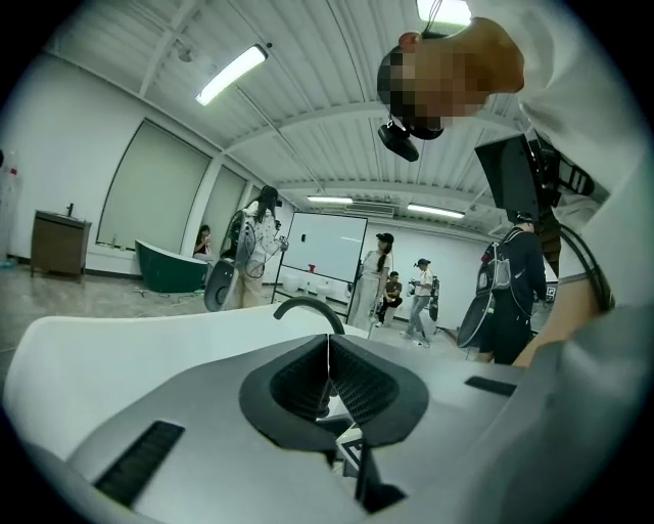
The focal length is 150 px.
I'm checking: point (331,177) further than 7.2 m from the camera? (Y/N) N
